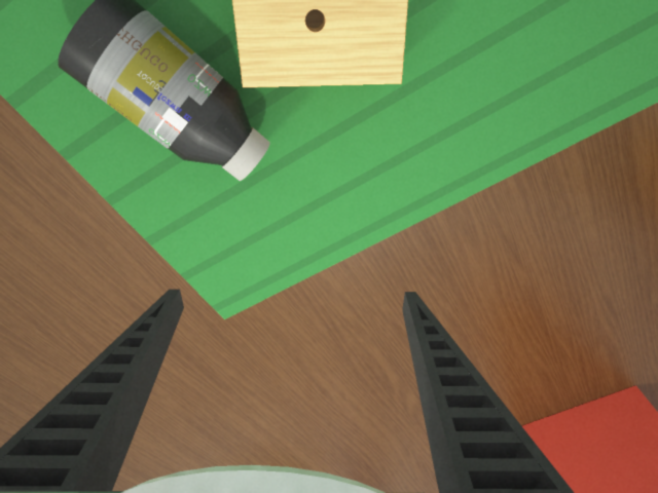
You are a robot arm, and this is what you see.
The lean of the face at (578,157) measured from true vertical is 90°.
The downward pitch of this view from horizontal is 57°.
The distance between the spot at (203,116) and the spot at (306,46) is 6.4 cm.
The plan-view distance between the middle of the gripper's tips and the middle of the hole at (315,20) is 7.2 cm.
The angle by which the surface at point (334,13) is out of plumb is 90°.
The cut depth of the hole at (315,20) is 1.9 cm.
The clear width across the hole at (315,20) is 1.0 cm.
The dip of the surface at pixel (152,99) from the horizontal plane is 2°.
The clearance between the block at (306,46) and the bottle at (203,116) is 0.7 cm.
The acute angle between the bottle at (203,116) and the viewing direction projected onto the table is 42°.
